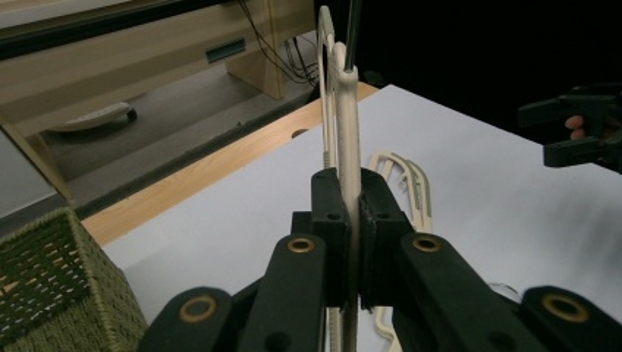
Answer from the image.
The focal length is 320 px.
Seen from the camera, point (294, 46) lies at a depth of 1.87 meters.
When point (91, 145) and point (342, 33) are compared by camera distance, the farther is point (91, 145).
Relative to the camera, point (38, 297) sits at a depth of 0.34 meters.
